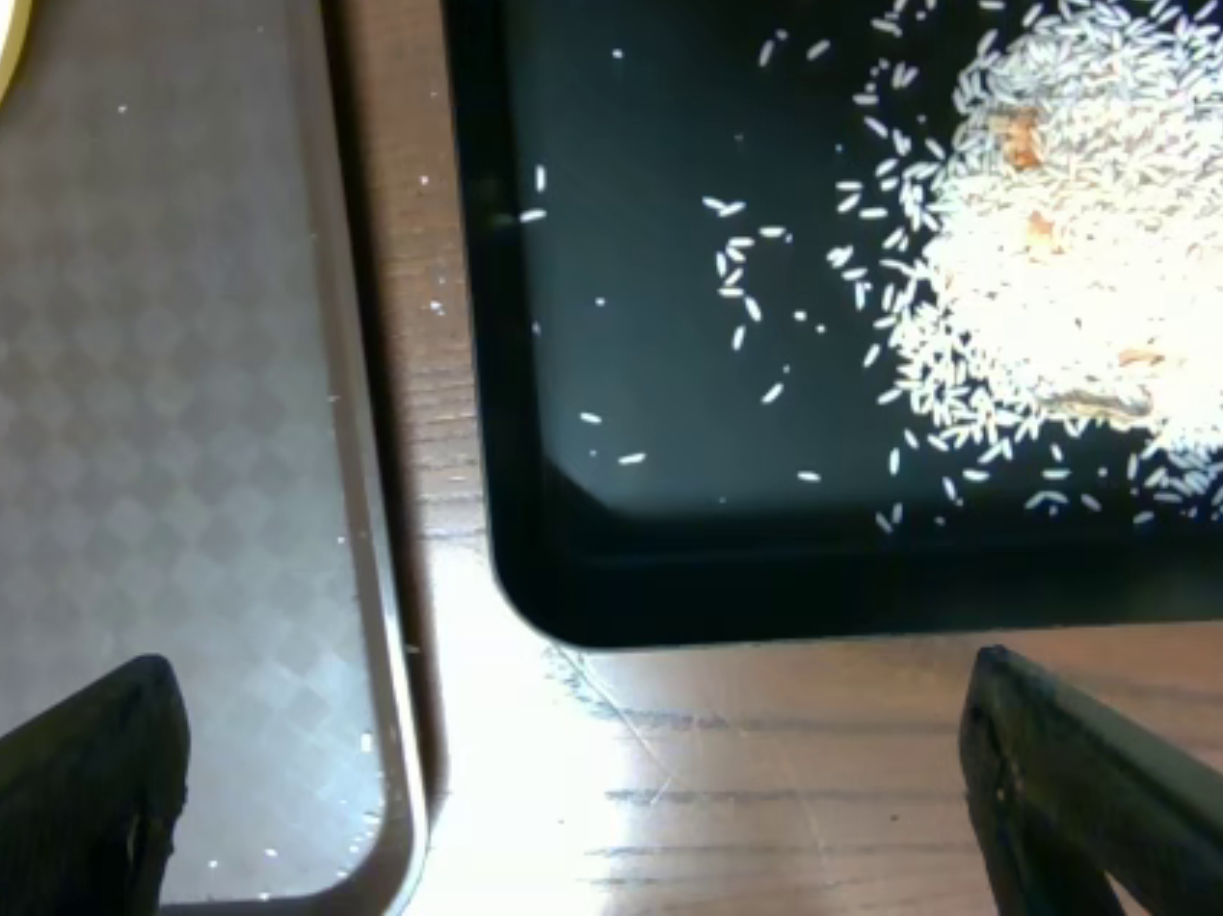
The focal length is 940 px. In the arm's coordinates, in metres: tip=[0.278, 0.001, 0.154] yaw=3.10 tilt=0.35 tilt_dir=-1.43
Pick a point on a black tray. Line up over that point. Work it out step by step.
Black tray: at (683, 550)
Going straight down, the gripper lands at: (596, 469)
Error right in the picture ≈ 0.024 m
Error up in the picture ≈ -0.023 m
Picture right, in the arm's axes = (cos(yaw), sin(yaw)) = (cos(3.10), sin(3.10)) = (-0.999, 0.042)
Picture up, in the arm's axes = (-sin(yaw), cos(yaw)) = (-0.042, -0.999)
Move = error right · picture right + error up · picture up = 0.024 · (-0.999, 0.042) + (-0.023) · (-0.042, -0.999) = (-0.023, 0.024) m
Goal = tip + move = (0.278, 0.001) + (-0.023, 0.024) = (0.255, 0.025) m
Distance to move = √((-0.023)² + 0.024²) = 0.033 m
Lined up already (within 0.02 m)? 0.033 ≥ 0.02, so no
